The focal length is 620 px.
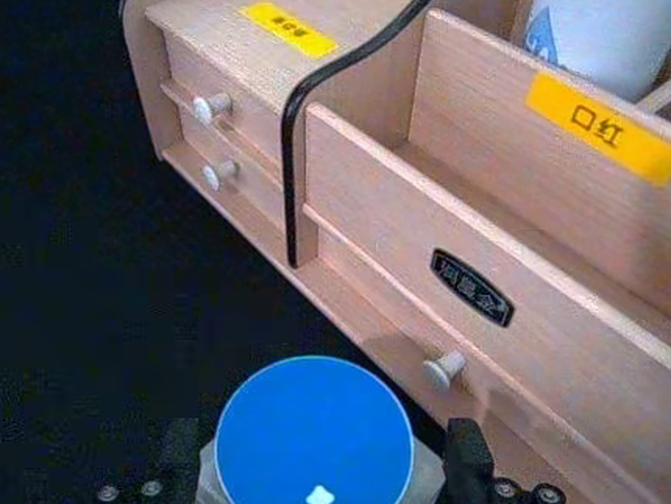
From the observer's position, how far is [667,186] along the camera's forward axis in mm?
186

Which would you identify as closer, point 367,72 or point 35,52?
point 367,72

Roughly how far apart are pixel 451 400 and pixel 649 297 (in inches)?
2.98

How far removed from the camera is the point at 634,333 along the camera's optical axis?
0.151 meters

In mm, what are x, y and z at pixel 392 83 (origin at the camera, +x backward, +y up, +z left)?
(-233, 64, -21)

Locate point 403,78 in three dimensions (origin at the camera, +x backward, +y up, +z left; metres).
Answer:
(-0.235, 0.066, -0.026)

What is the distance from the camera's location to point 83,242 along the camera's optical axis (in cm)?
28.2

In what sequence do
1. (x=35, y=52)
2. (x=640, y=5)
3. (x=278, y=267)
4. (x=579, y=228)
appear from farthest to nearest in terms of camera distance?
(x=35, y=52) > (x=278, y=267) > (x=579, y=228) > (x=640, y=5)

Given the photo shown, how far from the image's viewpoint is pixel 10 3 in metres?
0.429

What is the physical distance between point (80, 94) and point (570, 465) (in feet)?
1.056

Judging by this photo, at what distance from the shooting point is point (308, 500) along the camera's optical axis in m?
0.157

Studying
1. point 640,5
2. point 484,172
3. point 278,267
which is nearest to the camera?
point 640,5

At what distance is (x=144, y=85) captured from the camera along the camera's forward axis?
28.4 centimetres

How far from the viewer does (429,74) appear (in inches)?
9.26

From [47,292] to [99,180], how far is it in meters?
0.074

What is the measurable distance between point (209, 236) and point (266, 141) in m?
0.064

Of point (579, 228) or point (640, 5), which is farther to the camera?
point (579, 228)

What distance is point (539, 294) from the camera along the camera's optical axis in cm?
16.6

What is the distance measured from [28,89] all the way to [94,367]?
0.690 ft

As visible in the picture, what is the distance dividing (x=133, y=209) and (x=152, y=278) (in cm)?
4.6

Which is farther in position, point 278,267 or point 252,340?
point 278,267

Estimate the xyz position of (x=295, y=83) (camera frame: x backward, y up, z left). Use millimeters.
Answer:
(-228, 63, 15)

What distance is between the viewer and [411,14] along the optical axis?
0.219 meters
